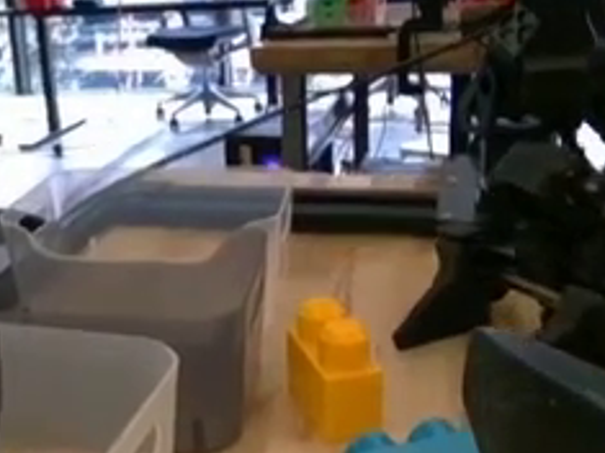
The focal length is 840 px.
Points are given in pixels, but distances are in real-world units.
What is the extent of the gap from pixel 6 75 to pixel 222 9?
5.178 feet

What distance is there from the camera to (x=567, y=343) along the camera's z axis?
0.467 m

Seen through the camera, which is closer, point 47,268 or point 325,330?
point 325,330

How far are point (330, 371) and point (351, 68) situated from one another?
166.1 centimetres

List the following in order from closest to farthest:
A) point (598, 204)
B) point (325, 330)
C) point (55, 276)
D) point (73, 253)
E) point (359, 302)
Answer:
point (325, 330), point (598, 204), point (55, 276), point (359, 302), point (73, 253)

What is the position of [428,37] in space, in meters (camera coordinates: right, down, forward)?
(0.286, -0.443, 2.017)

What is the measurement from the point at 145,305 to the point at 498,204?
0.746 feet

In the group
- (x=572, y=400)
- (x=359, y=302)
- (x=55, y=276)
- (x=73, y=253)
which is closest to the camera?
(x=572, y=400)

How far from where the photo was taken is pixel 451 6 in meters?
2.175

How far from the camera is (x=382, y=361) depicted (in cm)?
53.4

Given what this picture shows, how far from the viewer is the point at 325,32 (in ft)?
7.034

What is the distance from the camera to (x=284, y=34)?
2.156m

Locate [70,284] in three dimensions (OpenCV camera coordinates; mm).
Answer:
(-155, 39, 543)

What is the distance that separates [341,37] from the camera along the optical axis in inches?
83.19

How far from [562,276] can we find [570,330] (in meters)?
0.059

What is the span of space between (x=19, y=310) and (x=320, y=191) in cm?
33.6

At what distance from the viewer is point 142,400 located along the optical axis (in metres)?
0.385

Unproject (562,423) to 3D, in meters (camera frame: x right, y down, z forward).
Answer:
(0.026, 0.020, 0.090)

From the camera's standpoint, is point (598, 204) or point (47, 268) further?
point (47, 268)

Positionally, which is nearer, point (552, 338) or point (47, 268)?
point (552, 338)

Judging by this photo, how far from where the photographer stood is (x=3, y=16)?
4791 mm

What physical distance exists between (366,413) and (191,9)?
4148mm

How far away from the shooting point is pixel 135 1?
14.858 ft
